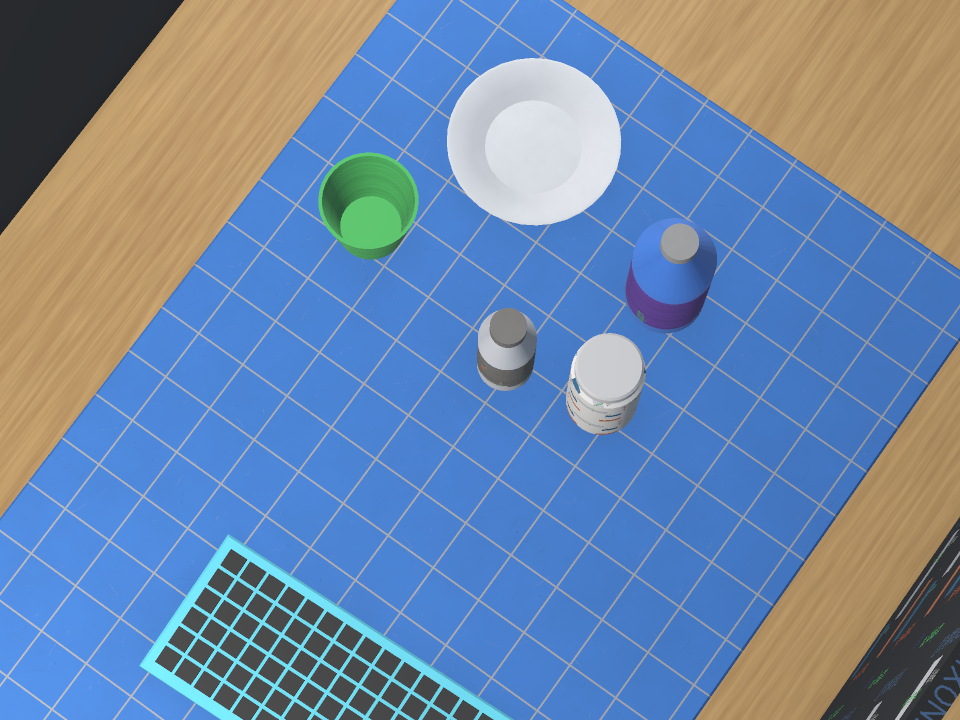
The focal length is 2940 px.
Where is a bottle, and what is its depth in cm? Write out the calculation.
Position in the image: (670, 275)
Edges: (631, 262), (708, 288)
Size in pixels = √((708 - 631)² + (288 - 262)²) = 81 px
Physical size ≈ 6.5 cm
Depth = focal length × physical size / size in pixels = 2940 × 6.5 / 81 = 235.9 cm
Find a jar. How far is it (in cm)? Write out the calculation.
Position in the image: (605, 383)
Edges: (570, 375), (640, 392)
Size in pixels = √((640 - 570)² + (392 - 375)²) = 72 px
Physical size ≈ 5.7 cm
Depth = focal length × physical size / size in pixels = 2940 × 5.7 / 72 = 232.8 cm
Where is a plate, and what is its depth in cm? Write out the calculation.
Position in the image: (534, 141)
Edges: (447, 141), (620, 141)
Size in pixels = 620 - 447 = 173 px
Physical size ≈ 14.7 cm
Depth = focal length × physical size / size in pixels = 2940 × 14.7 / 173 = 249.8 cm
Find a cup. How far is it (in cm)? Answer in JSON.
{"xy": [368, 204], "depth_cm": 250.0}
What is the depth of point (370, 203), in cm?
250.0
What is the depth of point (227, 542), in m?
2.42
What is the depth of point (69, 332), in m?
3.17
